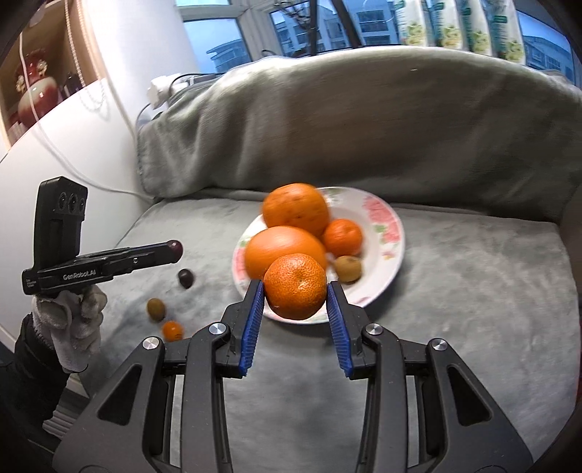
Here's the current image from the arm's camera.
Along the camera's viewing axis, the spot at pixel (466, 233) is 7.9 in out.
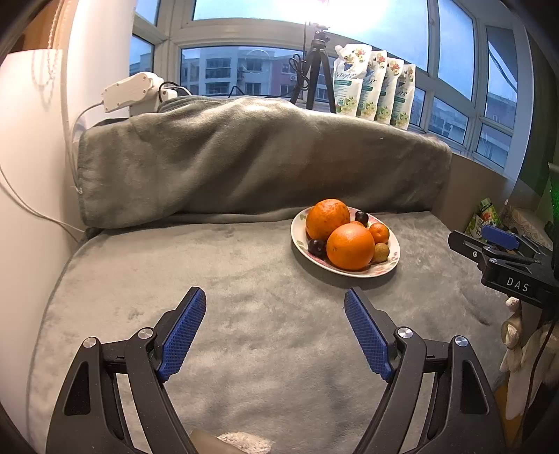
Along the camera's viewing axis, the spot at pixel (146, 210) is 12.5 in out.
